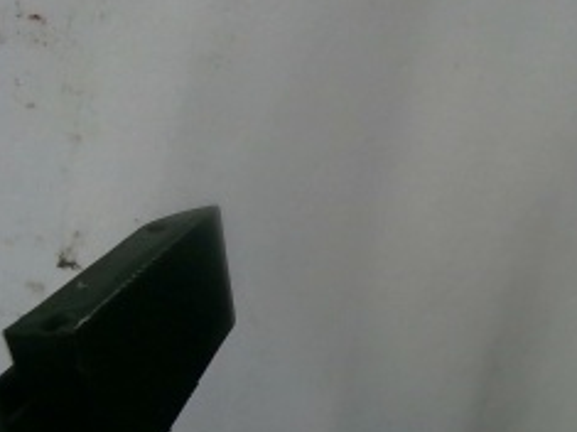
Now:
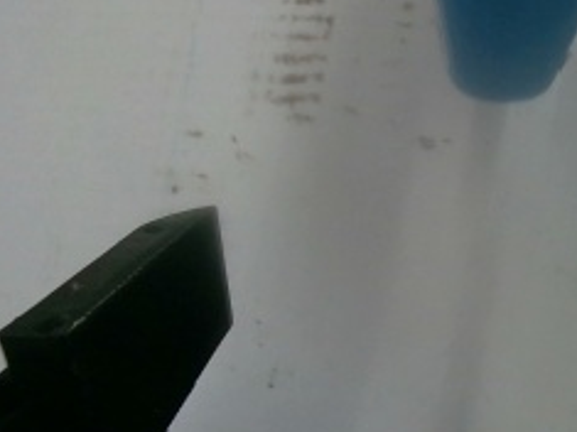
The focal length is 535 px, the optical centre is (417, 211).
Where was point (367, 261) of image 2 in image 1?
[312, 159]
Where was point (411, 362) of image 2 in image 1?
[382, 314]
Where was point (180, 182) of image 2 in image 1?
out of view
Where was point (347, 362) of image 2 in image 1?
[283, 314]
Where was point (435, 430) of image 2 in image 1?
[419, 414]
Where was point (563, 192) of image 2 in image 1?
out of view
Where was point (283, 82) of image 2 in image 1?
out of view
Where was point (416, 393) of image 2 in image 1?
[389, 361]
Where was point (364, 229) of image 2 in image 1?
[307, 108]
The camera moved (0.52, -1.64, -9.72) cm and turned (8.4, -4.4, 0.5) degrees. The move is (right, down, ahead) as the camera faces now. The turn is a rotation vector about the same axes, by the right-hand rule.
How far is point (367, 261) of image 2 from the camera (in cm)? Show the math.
Same point in image 1: (312, 159)
Lens distortion: small
Without the rotation = (312, 159) rotated by (-8.4, 4.4, -0.5) degrees = (354, 239)
Parallax in y = 239 − 261 = -22 px
Pixels from centre = 239 − 211 = 28 px
Depth = (focal length × move down − pixels from centre × move ahead) ÷ parallax = (535 × (-1.64) − 28 × (-9.72)) ÷ (-22) = (-877.4 − (-272.16)) ÷ (-22) = -605.24 ÷ (-22) = 27.5 cm
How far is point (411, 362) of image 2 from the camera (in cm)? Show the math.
Same point in image 1: (382, 314)
Lens distortion: small
Without the rotation = (382, 314) rotated by (-8.4, 4.4, -0.5) degrees = (424, 398)
Parallax in y = 398 − 362 = 36 px
Pixels from centre = 398 − 211 = 187 px
Depth = (focal length × move down − pixels from centre × move ahead) ÷ parallax = (535 × (-1.64) − 187 × (-9.72)) ÷ 36 = (-877.4 − (-1817.64)) ÷ 36 = 940.24 ÷ 36 = 26.1 cm
